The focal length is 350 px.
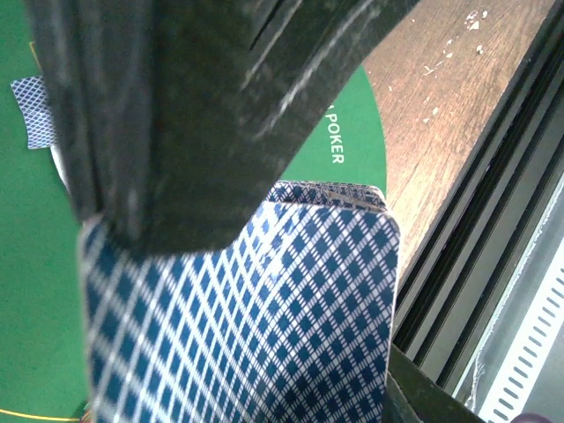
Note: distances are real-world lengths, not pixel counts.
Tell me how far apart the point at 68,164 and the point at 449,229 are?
0.354 meters

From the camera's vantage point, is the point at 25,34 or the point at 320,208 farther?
the point at 25,34

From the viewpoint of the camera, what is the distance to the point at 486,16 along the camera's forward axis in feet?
1.212

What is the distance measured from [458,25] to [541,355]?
1.133ft

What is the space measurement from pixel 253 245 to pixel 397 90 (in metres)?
0.322

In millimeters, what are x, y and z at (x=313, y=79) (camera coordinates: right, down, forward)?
(3, -15, 39)

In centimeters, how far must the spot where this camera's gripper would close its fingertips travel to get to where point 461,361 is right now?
29.2

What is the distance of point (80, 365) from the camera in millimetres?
262

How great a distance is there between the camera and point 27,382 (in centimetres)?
25.5

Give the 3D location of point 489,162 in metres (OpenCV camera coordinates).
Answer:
(0.208, -0.053, 0.350)

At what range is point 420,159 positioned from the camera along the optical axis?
1.102ft

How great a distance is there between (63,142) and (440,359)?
0.355 meters

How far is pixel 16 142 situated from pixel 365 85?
30.6 cm

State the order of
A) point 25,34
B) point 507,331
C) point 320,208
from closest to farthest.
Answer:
point 320,208 → point 25,34 → point 507,331

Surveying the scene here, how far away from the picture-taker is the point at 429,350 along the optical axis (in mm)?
313

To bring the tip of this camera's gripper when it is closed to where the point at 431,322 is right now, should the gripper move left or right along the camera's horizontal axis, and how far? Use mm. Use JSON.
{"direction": "right", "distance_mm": 135}

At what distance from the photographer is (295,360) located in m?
0.079

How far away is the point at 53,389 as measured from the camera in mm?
257

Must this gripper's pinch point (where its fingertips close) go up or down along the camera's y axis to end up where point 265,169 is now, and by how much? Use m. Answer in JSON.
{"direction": "up", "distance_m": 0.040}

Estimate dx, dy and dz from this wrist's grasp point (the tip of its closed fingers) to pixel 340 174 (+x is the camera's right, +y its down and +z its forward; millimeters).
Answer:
(50, -72, 222)

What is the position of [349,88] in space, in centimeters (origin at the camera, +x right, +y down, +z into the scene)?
(6.1, -12.0, 32.8)

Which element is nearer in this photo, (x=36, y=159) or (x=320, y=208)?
(x=320, y=208)

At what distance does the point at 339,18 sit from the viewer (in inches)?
1.51

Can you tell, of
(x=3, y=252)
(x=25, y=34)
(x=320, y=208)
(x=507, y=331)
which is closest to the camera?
(x=320, y=208)

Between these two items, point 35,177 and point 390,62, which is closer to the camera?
point 35,177

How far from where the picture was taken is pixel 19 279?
0.860ft

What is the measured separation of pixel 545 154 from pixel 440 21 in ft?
0.585
